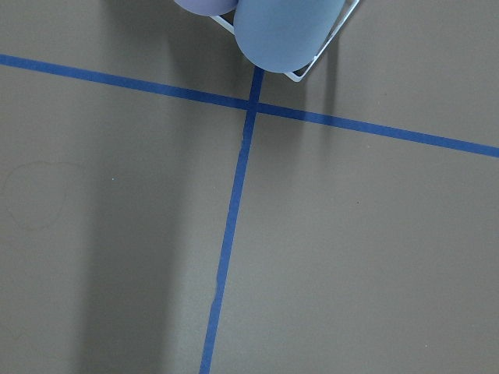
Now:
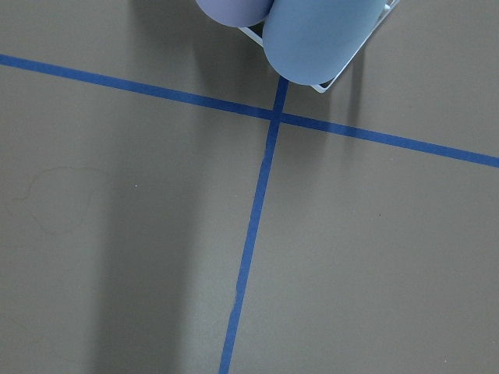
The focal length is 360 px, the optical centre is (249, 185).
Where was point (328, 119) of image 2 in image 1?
[304, 108]
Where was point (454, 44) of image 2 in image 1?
[427, 31]
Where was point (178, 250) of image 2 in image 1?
[157, 243]
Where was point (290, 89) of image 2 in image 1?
[265, 78]
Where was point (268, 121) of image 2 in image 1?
[244, 112]
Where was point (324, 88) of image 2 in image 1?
[299, 76]
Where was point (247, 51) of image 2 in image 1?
[222, 41]
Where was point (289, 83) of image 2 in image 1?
[264, 73]
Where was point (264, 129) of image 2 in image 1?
[241, 120]
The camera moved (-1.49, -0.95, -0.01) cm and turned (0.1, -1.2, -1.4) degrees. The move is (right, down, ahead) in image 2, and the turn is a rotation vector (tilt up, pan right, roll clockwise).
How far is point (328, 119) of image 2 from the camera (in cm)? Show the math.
Same point in image 1: (304, 108)
Lens distortion: small
Corrected for the turn = (304, 108) rotated by (-0.1, 1.2, 1.4) degrees = (314, 110)
Parallax in x = 314 − 328 = -14 px
Pixels from centre = 314 − 249 = 65 px
Depth = (focal length × move right − pixels from centre × move ahead) / parallax = (360 × (-1.49) − 65 × (-0.01)) / (-14) = (-536.4 − (-0.65)) / (-14) = -535.75 / (-14) = 38.3 cm
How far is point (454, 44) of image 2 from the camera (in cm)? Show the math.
Same point in image 1: (427, 31)
Lens distortion: small
Corrected for the turn = (427, 31) rotated by (-0.1, 1.2, 1.4) degrees = (440, 35)
Parallax in x = 440 − 454 = -14 px
Pixels from centre = 440 − 249 = 191 px
Depth = (focal length × move right − pixels from centre × move ahead) / parallax = (360 × (-1.49) − 191 × (-0.01)) / (-14) = (-536.4 − (-1.91)) / (-14) = -534.49 / (-14) = 38.2 cm
